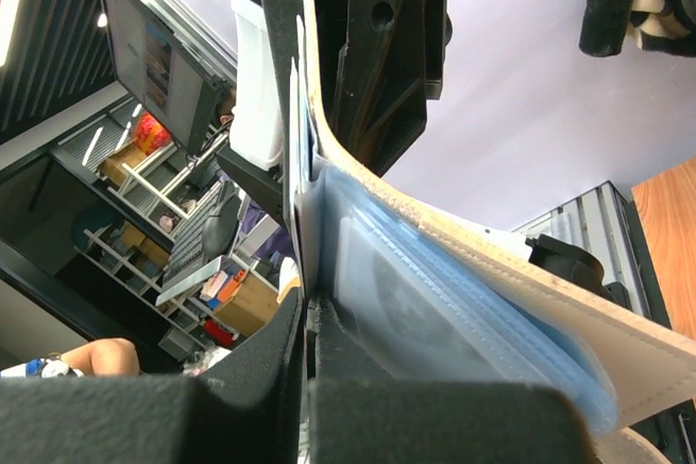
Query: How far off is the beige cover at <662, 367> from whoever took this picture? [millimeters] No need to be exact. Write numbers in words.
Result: eighty-eight millimetres
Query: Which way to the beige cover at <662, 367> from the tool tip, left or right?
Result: right
